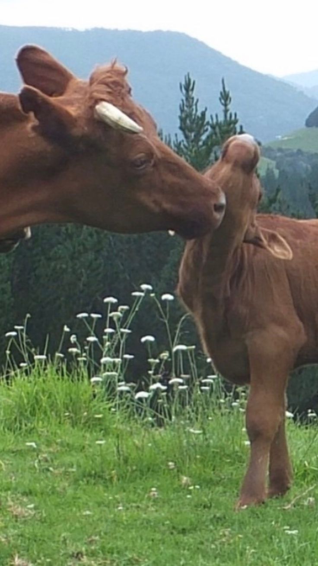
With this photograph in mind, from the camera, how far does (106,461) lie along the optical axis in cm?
700

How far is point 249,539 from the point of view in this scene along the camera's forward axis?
525cm

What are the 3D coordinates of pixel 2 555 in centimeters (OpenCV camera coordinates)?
(-69, 121, 514)

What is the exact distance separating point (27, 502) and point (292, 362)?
1.65m

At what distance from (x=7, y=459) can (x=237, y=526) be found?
229cm

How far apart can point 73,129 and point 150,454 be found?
316cm

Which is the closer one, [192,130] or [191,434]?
[191,434]

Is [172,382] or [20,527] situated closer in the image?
[20,527]

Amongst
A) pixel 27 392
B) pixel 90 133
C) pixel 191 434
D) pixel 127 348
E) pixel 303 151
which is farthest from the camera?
pixel 303 151

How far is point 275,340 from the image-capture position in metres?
5.64

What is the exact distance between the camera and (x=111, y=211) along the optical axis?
459cm

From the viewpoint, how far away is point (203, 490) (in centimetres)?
640

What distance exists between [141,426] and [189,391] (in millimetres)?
1091

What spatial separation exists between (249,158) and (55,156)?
50.6 inches

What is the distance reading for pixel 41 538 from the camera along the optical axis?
541 centimetres

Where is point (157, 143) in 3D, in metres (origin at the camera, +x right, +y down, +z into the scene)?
(-0.01, -0.55, 4.55)

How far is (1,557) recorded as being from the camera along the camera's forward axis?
16.8ft

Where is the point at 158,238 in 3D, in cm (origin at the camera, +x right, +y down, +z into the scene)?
(-2, -102, 2702)

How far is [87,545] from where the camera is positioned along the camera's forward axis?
528cm

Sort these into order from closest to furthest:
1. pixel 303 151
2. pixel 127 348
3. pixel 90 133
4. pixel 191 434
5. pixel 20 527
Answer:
pixel 90 133 < pixel 20 527 < pixel 191 434 < pixel 127 348 < pixel 303 151

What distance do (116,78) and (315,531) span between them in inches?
88.6

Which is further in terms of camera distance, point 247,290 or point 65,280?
point 65,280

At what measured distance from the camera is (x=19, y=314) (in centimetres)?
2405
